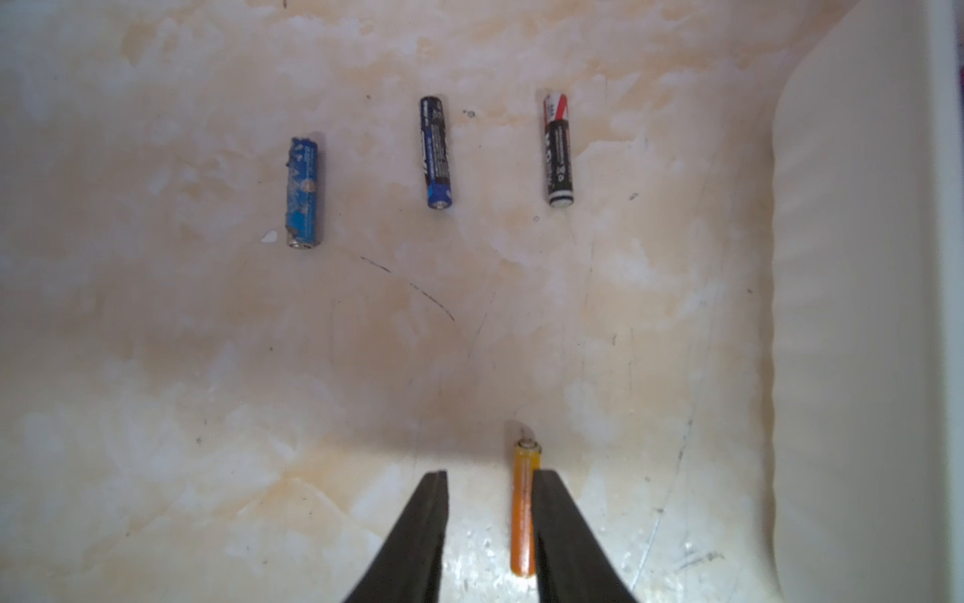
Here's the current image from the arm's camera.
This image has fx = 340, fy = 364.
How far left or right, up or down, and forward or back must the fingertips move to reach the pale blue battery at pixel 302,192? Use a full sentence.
In gripper coordinates, the offset from the fingertips to the pale blue battery at pixel 302,192 is 3.0 inches to the left, 2.4 inches up and 3.2 inches forward.
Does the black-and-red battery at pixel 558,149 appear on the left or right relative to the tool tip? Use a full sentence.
In the photo, the black-and-red battery at pixel 558,149 is found to the right of the gripper.
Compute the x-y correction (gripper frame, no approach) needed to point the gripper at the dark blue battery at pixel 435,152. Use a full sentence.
The sideways and vertical offset from the gripper's axis to the dark blue battery at pixel 435,152 is 0.8 inches to the left and 3.0 inches up.
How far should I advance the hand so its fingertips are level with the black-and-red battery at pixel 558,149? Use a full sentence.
Only counting the approach direction, the black-and-red battery at pixel 558,149 is forward of the fingertip plane by 3.4 inches.
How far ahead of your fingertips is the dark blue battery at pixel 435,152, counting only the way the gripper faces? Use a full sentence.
The dark blue battery at pixel 435,152 lies ahead of the gripper tips, along the gripper axis, by 3.4 inches.
